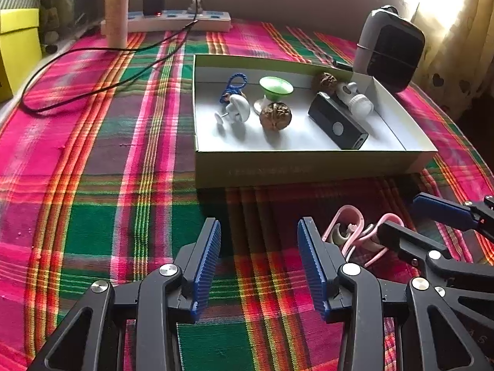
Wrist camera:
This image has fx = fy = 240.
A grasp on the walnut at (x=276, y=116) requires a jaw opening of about 2.8 cm.
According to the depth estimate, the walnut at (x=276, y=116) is 19.8 cm from the camera.
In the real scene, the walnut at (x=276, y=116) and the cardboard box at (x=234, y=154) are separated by 7.4 cm, point to point.
